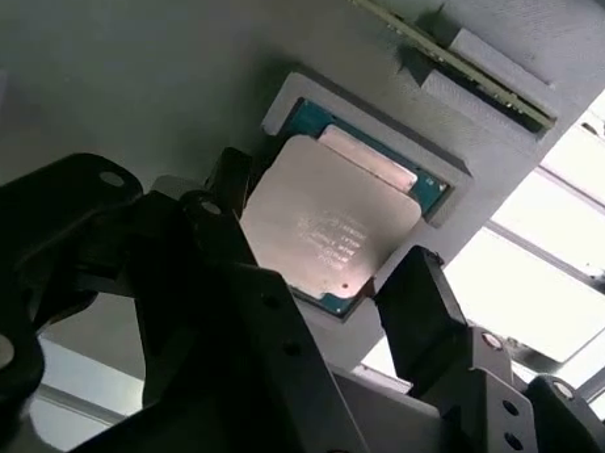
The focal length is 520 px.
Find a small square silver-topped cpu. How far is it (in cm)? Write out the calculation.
Position in the image: (326, 218)
Edge pixels: (267, 172), (388, 257)
Apparent span = √((388 - 267)² + (257 - 172)²) = 148 px
True span ≈ 4.3 cm
Distance from the camera = focal length · true span / apparent span = 520 · 4.3 / 148 = 15.1 cm
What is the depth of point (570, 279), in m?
0.18
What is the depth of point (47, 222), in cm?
8.4
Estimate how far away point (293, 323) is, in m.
0.08
